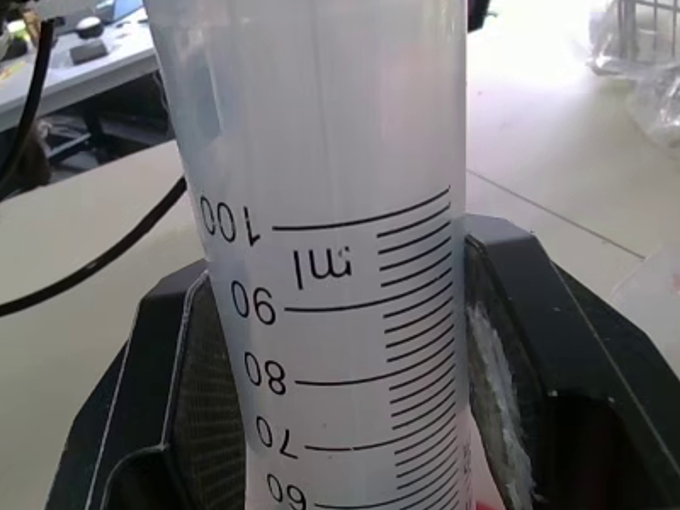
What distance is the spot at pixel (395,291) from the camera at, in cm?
Maybe 7.7 centimeters.
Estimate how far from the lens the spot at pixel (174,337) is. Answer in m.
I'd estimate 0.073 meters.
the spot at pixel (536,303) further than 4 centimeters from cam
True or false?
True.
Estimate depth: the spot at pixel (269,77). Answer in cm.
6.8 centimeters from the camera.
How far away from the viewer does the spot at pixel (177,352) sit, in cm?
Roughly 7.0 centimeters.
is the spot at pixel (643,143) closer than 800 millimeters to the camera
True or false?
True.
